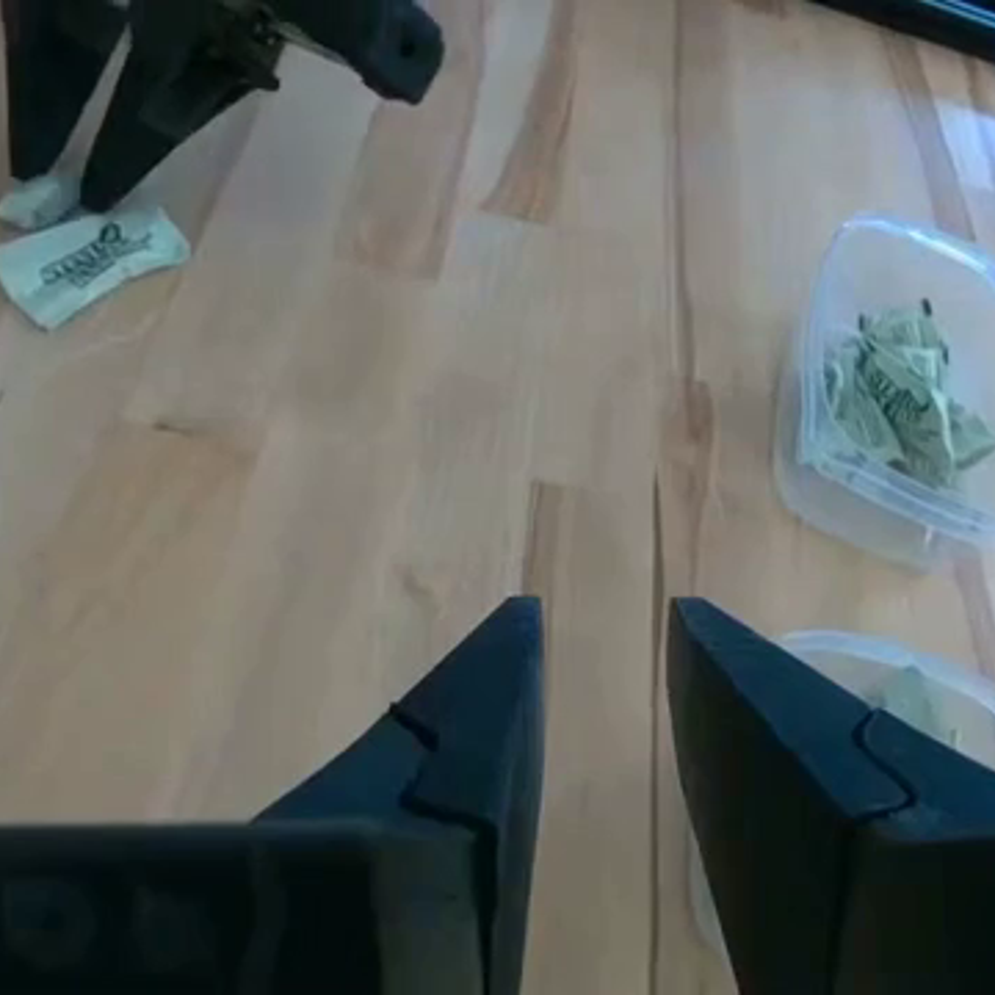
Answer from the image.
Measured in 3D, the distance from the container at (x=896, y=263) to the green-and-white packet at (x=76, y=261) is 30.6 cm.
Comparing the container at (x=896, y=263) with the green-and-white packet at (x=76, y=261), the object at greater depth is the container.
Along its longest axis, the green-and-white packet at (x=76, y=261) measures 6.0 cm.
